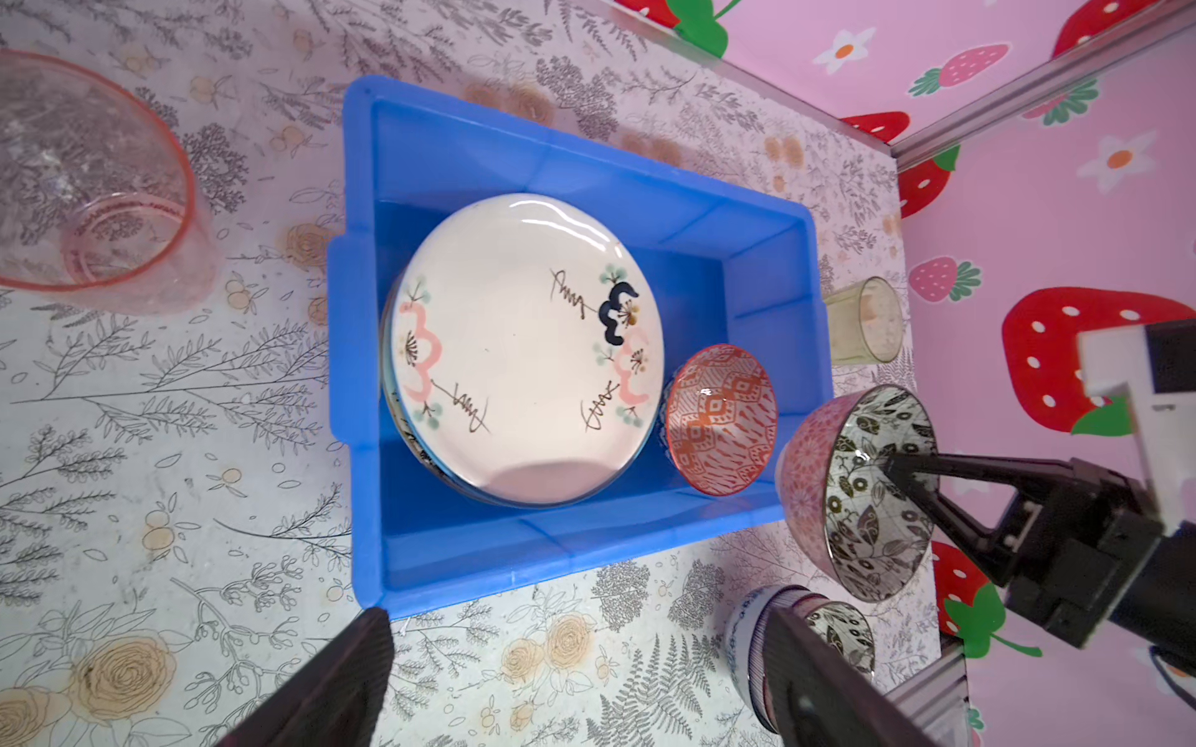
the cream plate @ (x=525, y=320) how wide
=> 199 millimetres.
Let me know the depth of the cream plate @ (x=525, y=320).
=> 301 millimetres.
